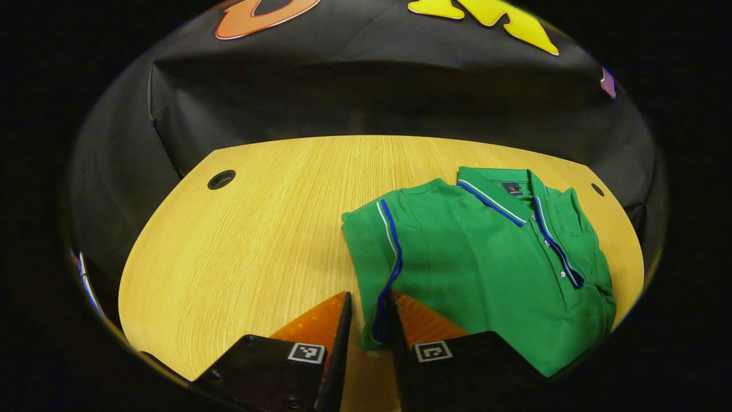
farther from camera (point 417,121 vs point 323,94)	Point 417,121.
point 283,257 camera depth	15 centimetres.
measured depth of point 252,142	30 centimetres.
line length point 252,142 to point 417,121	32 centimetres.
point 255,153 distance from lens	27 centimetres.
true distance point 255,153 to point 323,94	16 centimetres.
